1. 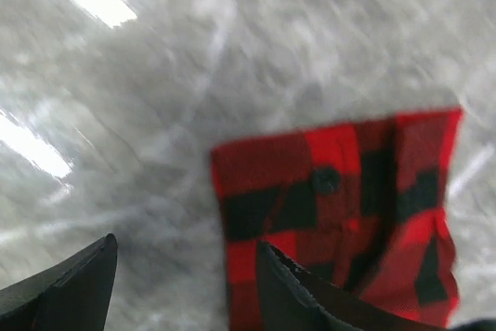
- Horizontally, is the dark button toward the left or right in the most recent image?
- Right.
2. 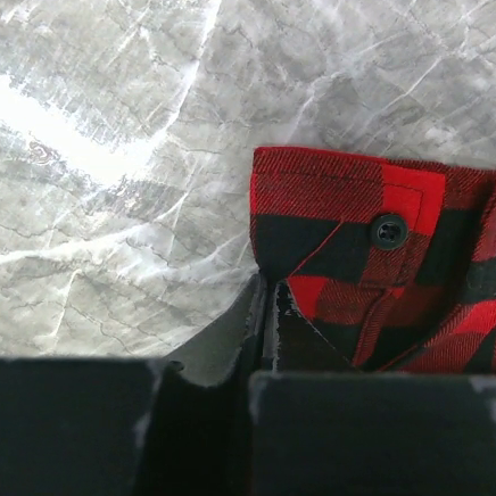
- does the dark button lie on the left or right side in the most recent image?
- Right.
